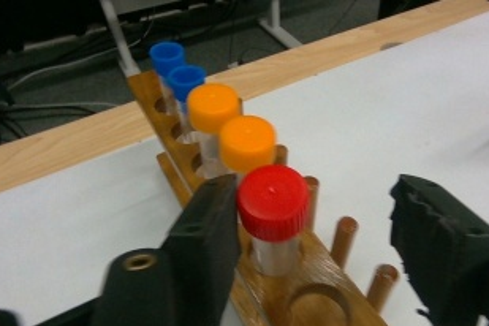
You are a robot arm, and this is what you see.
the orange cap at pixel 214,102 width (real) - 20 mm
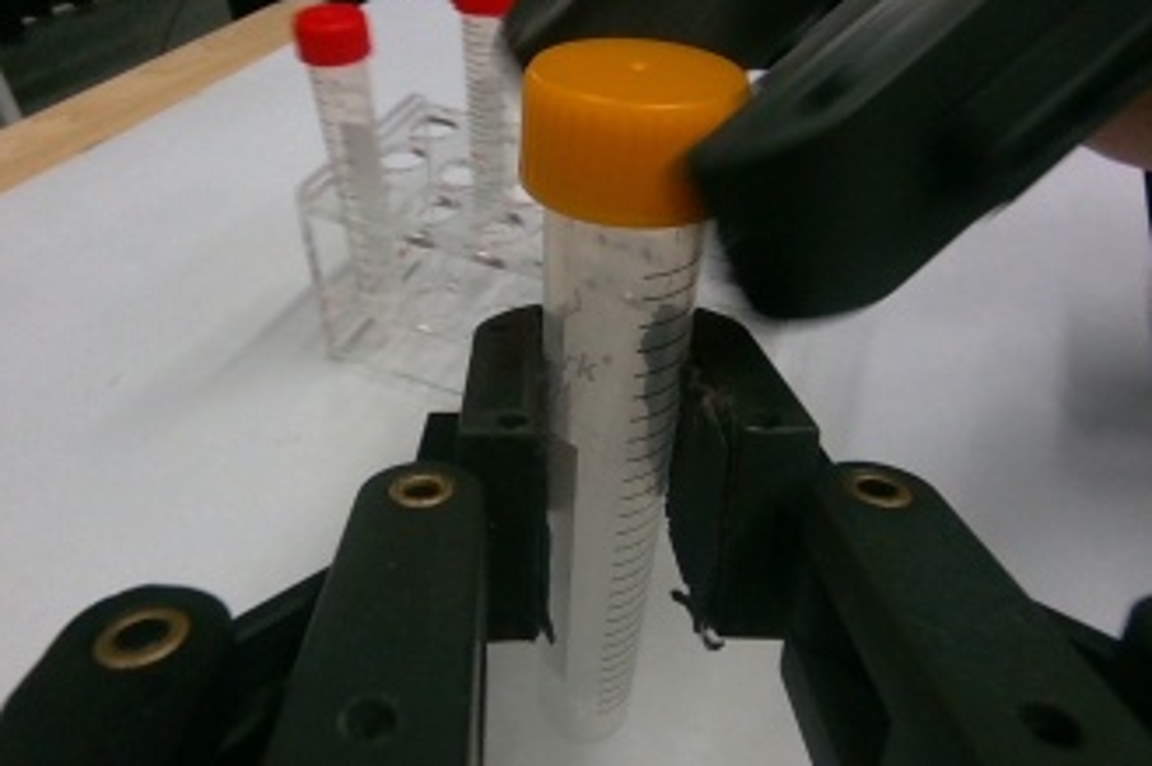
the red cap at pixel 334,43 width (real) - 19 mm
